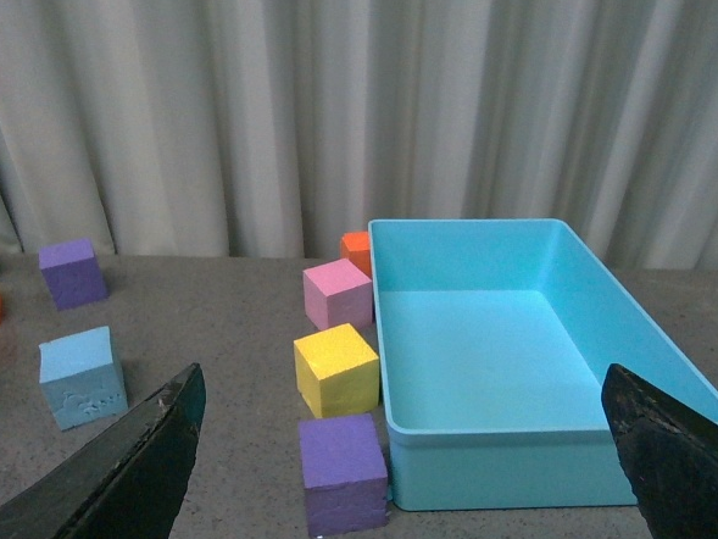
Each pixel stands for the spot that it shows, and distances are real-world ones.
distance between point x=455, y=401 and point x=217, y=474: 0.23 m
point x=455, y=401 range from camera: 0.47 m
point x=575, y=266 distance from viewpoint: 0.56 m
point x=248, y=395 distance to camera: 0.48 m
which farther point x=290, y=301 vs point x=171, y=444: Point x=290, y=301
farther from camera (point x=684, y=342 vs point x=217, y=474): Point x=684, y=342
